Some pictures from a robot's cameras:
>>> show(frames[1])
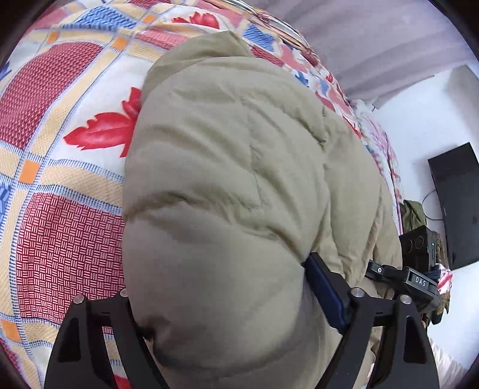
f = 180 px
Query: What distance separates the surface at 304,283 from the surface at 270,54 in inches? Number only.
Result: 15.5
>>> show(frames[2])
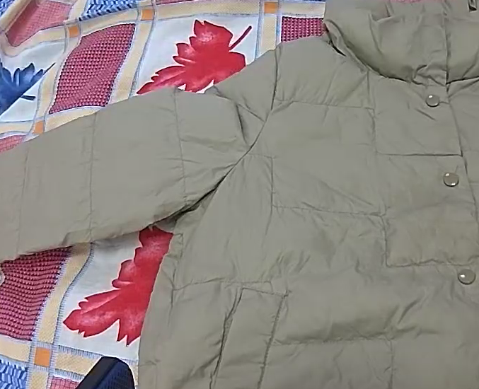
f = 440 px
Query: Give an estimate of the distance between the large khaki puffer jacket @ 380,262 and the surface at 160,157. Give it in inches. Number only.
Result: 9.3
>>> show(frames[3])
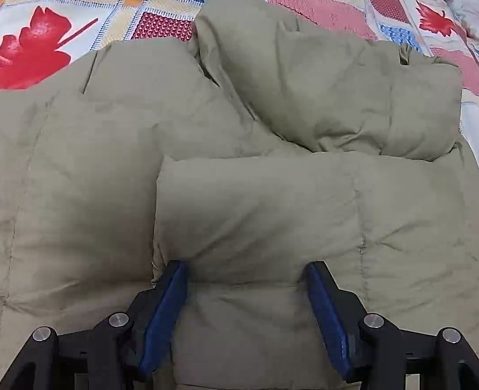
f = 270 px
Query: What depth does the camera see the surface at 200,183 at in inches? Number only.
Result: 4.2
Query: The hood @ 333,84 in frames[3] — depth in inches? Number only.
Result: 5.9
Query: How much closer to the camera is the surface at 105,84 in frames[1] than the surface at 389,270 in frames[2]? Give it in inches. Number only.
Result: 8.6
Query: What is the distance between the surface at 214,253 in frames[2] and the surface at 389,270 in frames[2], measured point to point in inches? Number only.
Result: 6.0
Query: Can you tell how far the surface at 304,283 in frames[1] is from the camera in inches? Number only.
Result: 3.7
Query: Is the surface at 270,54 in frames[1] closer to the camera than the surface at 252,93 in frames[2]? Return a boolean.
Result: true
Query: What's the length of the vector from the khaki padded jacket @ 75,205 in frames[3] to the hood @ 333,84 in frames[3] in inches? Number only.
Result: 6.0
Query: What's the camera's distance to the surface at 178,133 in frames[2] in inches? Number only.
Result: 17.6
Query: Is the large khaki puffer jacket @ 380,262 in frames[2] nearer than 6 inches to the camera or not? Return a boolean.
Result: false
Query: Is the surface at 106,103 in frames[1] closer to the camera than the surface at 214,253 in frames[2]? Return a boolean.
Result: true
